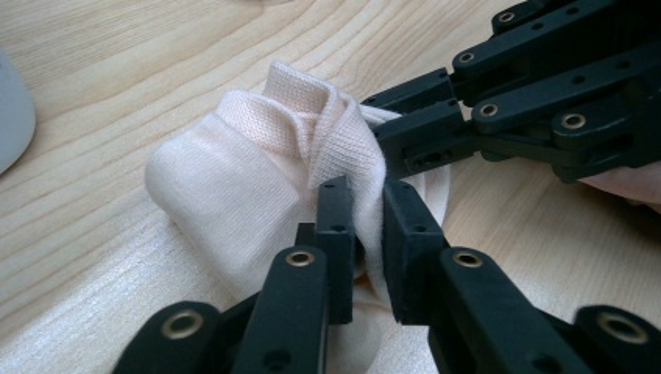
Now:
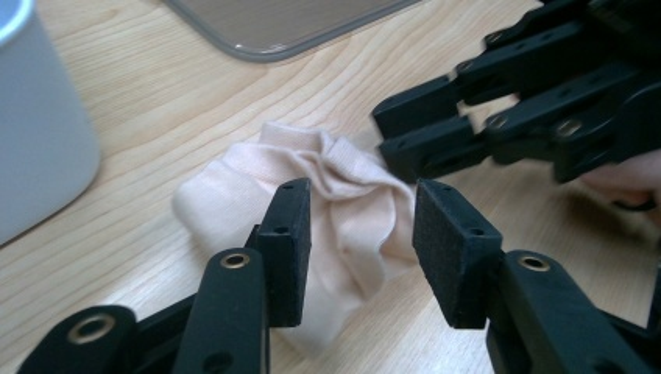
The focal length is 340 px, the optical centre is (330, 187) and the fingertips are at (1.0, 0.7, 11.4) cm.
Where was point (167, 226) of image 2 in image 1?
[130, 212]
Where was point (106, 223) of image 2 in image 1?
[48, 208]
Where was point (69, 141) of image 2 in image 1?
out of view
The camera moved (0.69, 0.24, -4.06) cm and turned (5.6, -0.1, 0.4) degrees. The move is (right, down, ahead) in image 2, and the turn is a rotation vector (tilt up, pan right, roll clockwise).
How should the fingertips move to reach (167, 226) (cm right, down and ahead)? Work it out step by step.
In image 1: (130, 212)
Lens distortion: small
Corrected for the turn = (130, 212) rotated by (-5.6, 0.1, -0.4) degrees = (129, 247)
Shift in x = 129 - 167 = -38 px
Pixels from centre = 129 - 330 = -201 px
Depth = (focal length * move right - pixels from centre * move ahead) / shift = (340 * 0.69 - (-201) * (-4.06)) / (-38) = (234.6 - 816.06) / (-38) = -581.46 / (-38) = 15.3 cm
Right of the camera = (x - centre x) * depth / focal length = (167 - 330) * 15.3 / 340 = -7.3 cm
Down from the camera = (y - centre y) * depth / focal length = (226 - 187) * 15.3 / 340 = 1.8 cm
Offset = (right, down, depth) - fingertips = (-7.3, 1.8, 15.3) - (1.0, 0.7, 11.4) = (-8.3, 1.1, 3.9) cm
Between the fingers? no
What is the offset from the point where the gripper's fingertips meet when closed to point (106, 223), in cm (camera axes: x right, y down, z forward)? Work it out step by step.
In image 1: (48, 208)
Lens distortion: small
Corrected for the turn = (48, 208) rotated by (-5.6, 0.1, -0.4) degrees = (46, 244)
Shift in x = 46 - 106 = -60 px
Pixels from centre = 46 - 330 = -284 px
Depth = (focal length * move right - pixels from centre * move ahead) / shift = (340 * 0.69 - (-284) * (-4.06)) / (-60) = (234.6 - 1153.04) / (-60) = -918.44 / (-60) = 15.3 cm
Right of the camera = (x - centre x) * depth / focal length = (106 - 330) * 15.3 / 340 = -10.1 cm
Down from the camera = (y - centre y) * depth / focal length = (223 - 187) * 15.3 / 340 = 1.6 cm
Offset = (right, down, depth) - fingertips = (-10.1, 1.6, 15.3) - (1.0, 0.7, 11.4) = (-11.1, 0.9, 3.9) cm
Between the fingers? no
